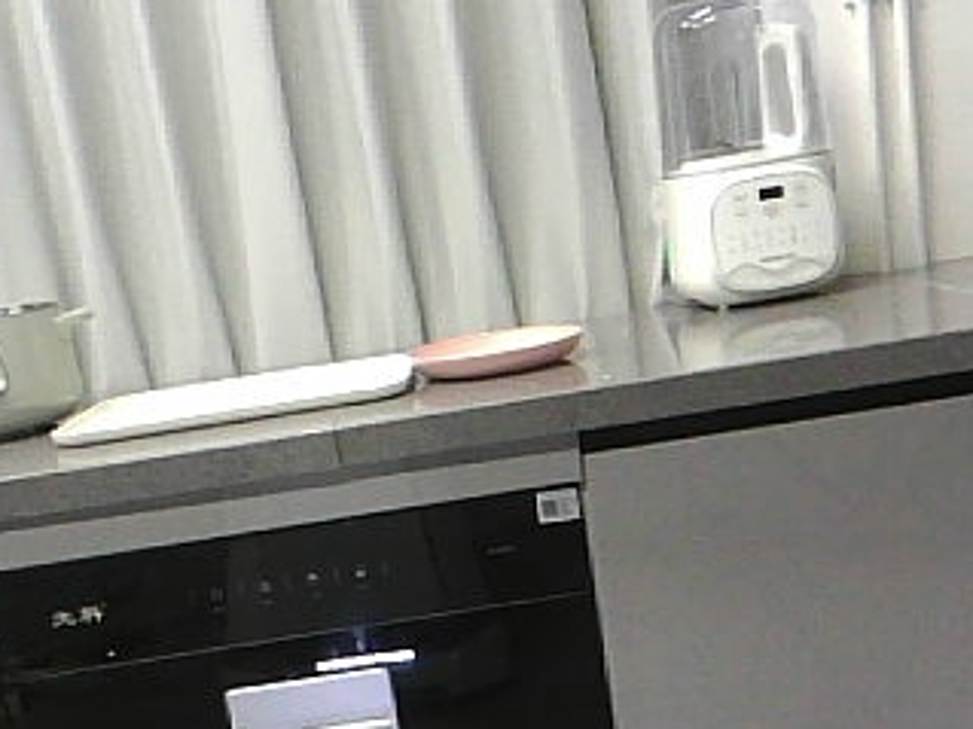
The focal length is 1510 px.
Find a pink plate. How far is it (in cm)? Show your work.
Pixel: (486, 352)
Edges: (418, 365), (580, 338)
Span in pixels = sqrt((580 - 418)**2 + (365 - 338)**2) = 164 px
True span ~ 17.6 cm
Distance = focal length * true span / span in pixels = 1510 * 17.6 / 164 = 162.0 cm
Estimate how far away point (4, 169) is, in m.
1.98
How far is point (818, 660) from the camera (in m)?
1.50
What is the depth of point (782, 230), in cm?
180.4
